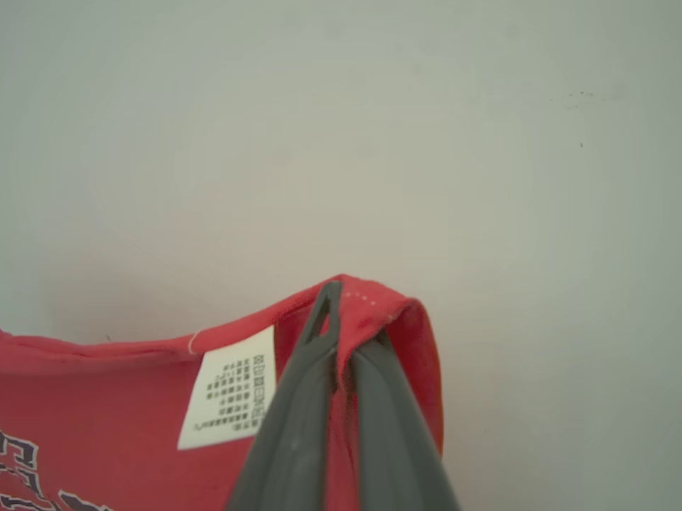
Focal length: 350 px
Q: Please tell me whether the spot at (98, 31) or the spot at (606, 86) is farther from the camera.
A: spot at (98, 31)
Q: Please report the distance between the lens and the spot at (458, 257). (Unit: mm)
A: 225
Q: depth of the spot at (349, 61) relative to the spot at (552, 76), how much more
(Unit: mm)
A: 40
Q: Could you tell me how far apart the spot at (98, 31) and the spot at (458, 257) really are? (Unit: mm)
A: 367
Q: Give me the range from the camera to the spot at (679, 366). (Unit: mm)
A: 189
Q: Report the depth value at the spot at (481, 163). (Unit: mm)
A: 211
